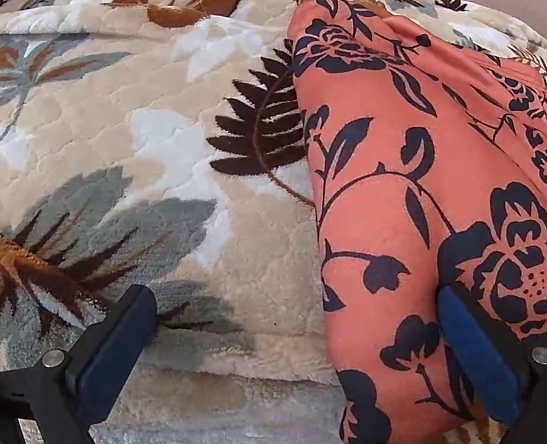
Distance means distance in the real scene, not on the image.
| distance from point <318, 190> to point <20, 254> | 5.1 inches. |
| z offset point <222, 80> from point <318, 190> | 2.9 inches. |
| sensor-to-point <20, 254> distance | 4.3 inches. |
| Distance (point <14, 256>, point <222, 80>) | 6.5 inches. |
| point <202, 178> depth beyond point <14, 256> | 2.1 inches. |
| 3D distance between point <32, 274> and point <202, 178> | 3.7 inches. |
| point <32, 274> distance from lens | 4.1 inches. |
